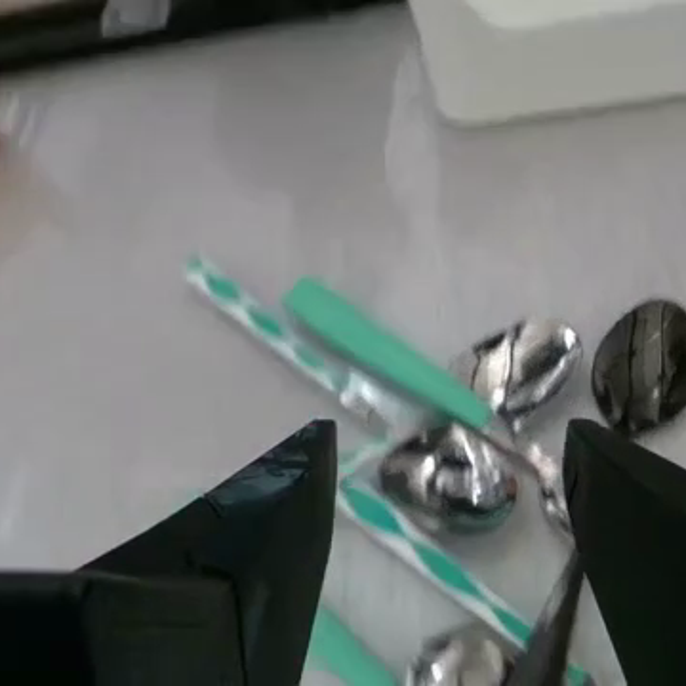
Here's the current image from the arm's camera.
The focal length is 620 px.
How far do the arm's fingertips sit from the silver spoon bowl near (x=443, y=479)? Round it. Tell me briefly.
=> About 11 centimetres from the silver spoon bowl near (x=443, y=479).
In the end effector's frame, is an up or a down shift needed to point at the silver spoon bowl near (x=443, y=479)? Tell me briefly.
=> Go down.
